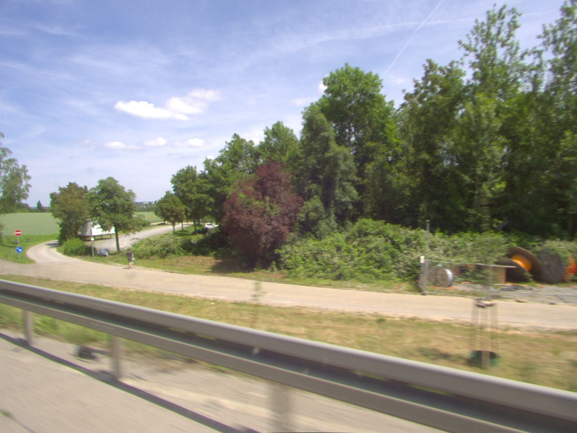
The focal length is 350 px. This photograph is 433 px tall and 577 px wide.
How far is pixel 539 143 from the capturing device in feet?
98.0

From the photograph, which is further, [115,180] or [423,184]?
[115,180]

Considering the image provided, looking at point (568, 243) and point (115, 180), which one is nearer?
point (568, 243)

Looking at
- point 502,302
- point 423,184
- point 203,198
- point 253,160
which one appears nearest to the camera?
point 502,302

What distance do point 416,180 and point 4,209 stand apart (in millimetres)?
56652

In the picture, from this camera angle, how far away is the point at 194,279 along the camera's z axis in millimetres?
26496

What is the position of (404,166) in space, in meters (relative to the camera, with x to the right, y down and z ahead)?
(14.84, -6.17, 44.61)

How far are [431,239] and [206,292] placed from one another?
55.9 feet

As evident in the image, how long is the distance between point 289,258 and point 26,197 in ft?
163

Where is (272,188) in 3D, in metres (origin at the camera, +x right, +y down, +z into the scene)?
(-1.39, -2.32, 30.66)

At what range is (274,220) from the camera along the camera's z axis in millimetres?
29627

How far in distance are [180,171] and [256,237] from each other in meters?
41.5

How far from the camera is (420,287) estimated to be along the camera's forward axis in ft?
69.4

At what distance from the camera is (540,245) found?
2471 centimetres

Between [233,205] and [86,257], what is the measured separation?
2250cm

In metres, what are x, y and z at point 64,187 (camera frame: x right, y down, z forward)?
(-36.91, -4.59, 60.66)

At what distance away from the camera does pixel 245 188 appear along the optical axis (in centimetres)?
3213

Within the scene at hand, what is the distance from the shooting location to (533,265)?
919 inches

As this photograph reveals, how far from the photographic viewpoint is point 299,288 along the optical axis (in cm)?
2277

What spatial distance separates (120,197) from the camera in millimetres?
41829

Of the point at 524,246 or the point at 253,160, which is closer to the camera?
the point at 524,246

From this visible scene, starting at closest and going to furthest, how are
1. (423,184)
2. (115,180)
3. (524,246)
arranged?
(524,246), (423,184), (115,180)

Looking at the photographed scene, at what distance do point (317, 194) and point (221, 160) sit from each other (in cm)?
1922
